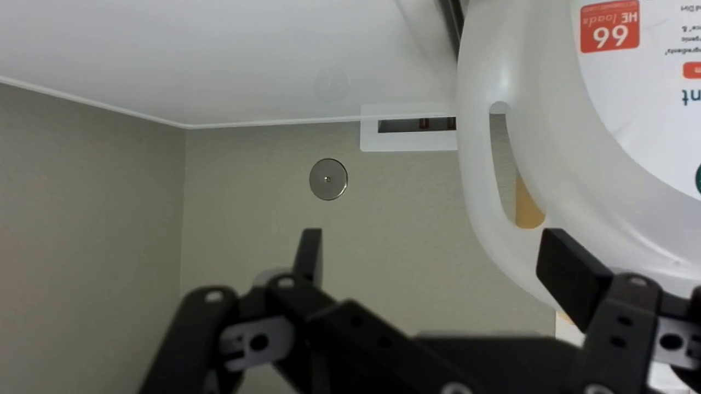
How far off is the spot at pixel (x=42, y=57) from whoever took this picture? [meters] 0.528 meters.
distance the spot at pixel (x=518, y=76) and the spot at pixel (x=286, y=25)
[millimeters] 248 millimeters.
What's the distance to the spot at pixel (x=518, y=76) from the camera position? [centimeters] 24.4 centimeters.
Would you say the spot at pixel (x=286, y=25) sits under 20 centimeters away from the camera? No.
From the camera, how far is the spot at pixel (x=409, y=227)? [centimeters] 87.9 centimeters.
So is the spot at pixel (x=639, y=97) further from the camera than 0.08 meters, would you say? Yes.
